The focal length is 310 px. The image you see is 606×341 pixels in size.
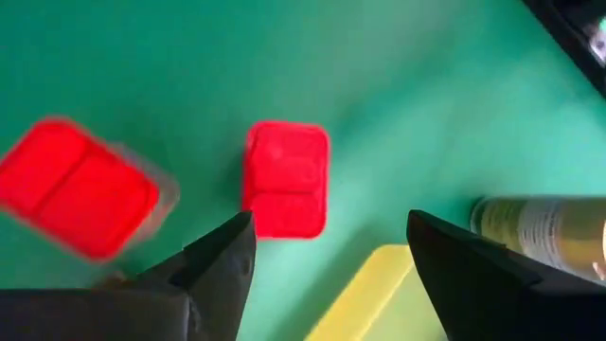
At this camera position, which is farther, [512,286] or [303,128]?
[303,128]

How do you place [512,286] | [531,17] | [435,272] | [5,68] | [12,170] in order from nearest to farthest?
[512,286] < [435,272] < [12,170] < [5,68] < [531,17]

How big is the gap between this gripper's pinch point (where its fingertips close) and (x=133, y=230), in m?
0.110

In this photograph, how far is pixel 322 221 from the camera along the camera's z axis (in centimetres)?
17.9

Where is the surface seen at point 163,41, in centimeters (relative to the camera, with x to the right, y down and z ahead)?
(-11.5, -10.4, 24.3)

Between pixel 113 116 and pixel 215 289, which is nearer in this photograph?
pixel 215 289

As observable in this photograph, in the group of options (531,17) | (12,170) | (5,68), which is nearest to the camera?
(12,170)

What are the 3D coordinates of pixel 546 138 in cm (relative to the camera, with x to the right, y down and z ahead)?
(26.3, -3.7, 33.4)

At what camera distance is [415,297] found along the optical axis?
277 millimetres

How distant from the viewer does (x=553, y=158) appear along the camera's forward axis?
334mm

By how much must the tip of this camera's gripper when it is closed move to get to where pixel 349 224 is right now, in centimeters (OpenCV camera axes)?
(2.7, 2.8, 16.0)

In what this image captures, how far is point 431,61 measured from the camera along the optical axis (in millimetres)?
304

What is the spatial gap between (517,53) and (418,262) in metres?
0.343

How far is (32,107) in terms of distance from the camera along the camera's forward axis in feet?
0.715

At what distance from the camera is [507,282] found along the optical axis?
0.062 metres

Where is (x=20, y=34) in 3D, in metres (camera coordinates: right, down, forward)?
(-0.207, -0.099, 0.220)

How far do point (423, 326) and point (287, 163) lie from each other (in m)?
0.212

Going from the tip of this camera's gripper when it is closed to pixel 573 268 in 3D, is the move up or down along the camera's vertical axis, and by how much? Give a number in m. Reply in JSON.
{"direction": "down", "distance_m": 0.049}

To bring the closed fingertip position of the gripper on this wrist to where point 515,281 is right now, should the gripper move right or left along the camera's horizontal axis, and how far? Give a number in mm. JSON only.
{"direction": "right", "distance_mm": 31}

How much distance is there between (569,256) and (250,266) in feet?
0.766

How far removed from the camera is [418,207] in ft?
0.944

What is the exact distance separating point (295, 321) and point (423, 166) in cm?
18.1

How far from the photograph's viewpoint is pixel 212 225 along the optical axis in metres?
0.242

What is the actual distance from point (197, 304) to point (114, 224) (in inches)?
4.69

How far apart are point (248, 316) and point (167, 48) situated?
0.223 m

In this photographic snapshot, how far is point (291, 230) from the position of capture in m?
0.174

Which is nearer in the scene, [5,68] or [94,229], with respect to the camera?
[94,229]
